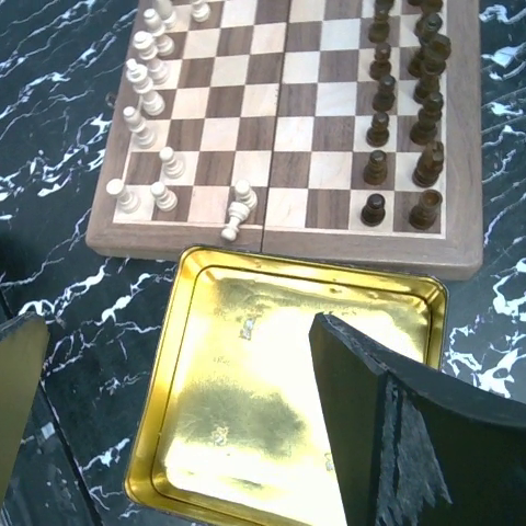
(1) sideways move needed to align with the gold tin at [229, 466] in centimetres? Roughly is fine. Use signs: + is right.
Solution: +3
(2) Depth reading at the gold tin in centimetres? Roughly is fine.
Solution: 32
(3) Along the viewing direction, how far away is the board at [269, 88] in centimetres? Roughly is fine.
Solution: 38
(4) Does the board lie on the left-hand or right-hand side of the gripper?
Solution: right
(5) What's the forward offset of the brown pawn at [375, 207] from the fingertips along the tool axis in centimetres? Roughly is fine.
Solution: 14
